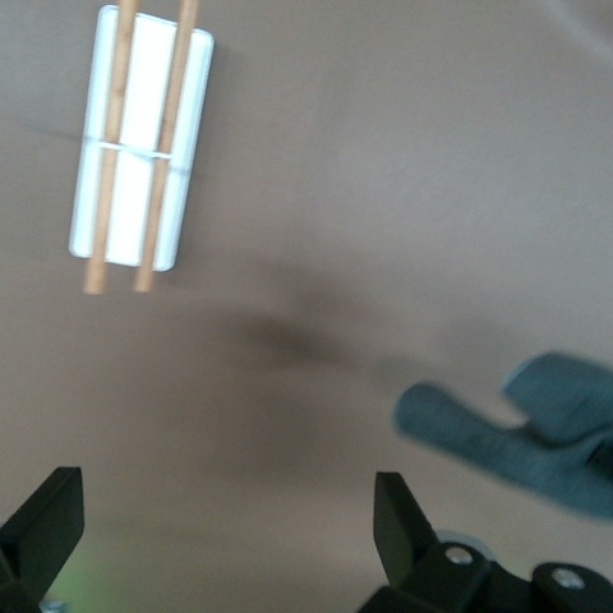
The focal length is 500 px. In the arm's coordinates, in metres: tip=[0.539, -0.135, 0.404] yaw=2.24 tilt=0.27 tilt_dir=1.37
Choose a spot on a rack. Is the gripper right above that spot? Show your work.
Rack: pixel (156, 142)
Where the gripper would land: (186, 265)
Error right in the picture ≈ -0.021 m
Error up in the picture ≈ 0.126 m
Picture right, in the arm's axes = (cos(yaw), sin(yaw)) = (cos(2.24), sin(2.24)) = (-0.620, 0.784)
Picture up, in the arm's axes = (-sin(yaw), cos(yaw)) = (-0.784, -0.620)
Move = error right × picture right + error up × picture up = -0.021 × (-0.620, 0.784) + 0.126 × (-0.784, -0.620) = (-0.086, -0.095) m
Target = tip + move = (0.539, -0.135) + (-0.086, -0.095) = (0.453, -0.230) m
Length of the move = √((-0.086)² + (-0.095)²) = 0.128 m
Lined up (within 0.02 m)? 0.128 ≥ 0.02, so no
